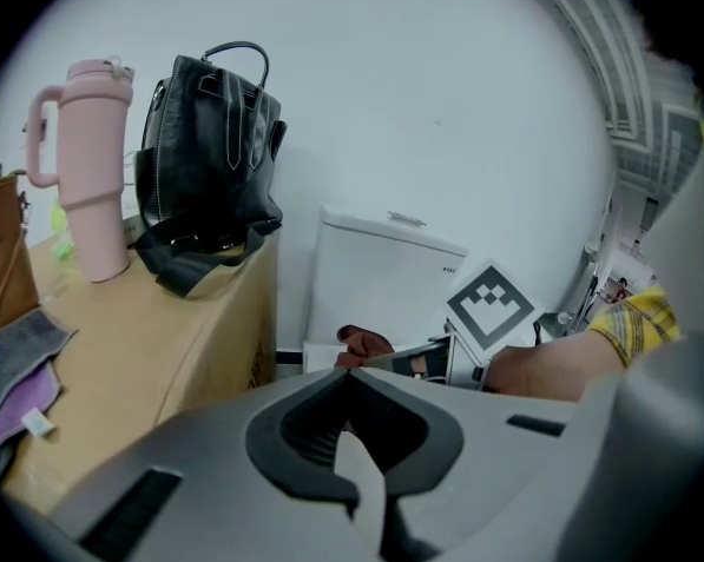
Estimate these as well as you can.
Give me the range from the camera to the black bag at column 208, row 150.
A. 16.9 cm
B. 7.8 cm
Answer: A
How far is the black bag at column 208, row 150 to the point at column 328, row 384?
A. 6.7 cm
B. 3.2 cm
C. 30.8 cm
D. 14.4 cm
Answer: C
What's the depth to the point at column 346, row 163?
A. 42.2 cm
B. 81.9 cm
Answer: A
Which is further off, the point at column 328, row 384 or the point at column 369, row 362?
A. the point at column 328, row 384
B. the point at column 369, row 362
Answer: B
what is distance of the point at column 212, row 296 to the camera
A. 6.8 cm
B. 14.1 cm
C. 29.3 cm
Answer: B
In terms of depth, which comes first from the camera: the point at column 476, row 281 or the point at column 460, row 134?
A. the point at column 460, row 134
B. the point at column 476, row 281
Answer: B
